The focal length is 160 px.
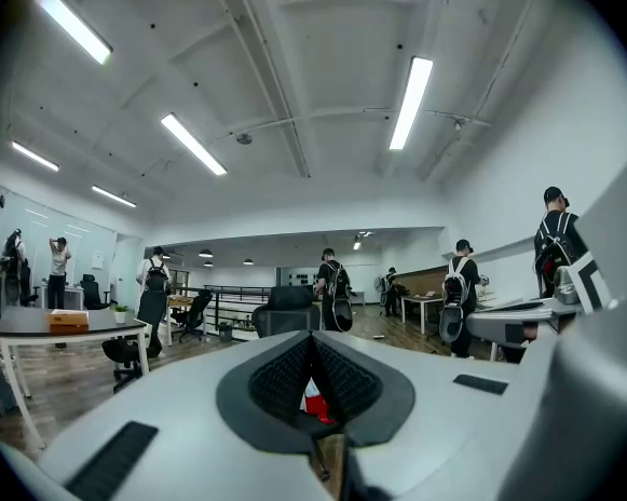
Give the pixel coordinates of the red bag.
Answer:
(316, 406)

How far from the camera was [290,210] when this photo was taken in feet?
10.636

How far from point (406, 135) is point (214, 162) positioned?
257.9 centimetres

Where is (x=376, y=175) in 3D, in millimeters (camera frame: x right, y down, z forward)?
(1306, -1571, 3104)

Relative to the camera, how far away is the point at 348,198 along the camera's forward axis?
10.192 feet

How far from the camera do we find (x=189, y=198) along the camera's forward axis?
3804 mm

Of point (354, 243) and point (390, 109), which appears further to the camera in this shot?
point (354, 243)

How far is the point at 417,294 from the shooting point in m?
4.313

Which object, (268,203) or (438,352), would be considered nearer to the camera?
(438,352)

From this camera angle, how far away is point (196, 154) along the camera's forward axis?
173.5 cm

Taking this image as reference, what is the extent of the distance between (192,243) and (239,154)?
2.523 metres

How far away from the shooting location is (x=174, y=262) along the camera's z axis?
4.868 meters

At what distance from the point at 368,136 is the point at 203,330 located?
4.956 metres

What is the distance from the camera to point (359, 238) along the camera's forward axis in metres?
5.273

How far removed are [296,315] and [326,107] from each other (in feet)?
8.574

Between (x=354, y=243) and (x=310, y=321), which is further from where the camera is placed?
(x=354, y=243)

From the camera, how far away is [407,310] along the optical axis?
14.317ft

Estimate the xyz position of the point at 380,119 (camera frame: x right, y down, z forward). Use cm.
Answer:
(100.9, -198.3, 196.4)
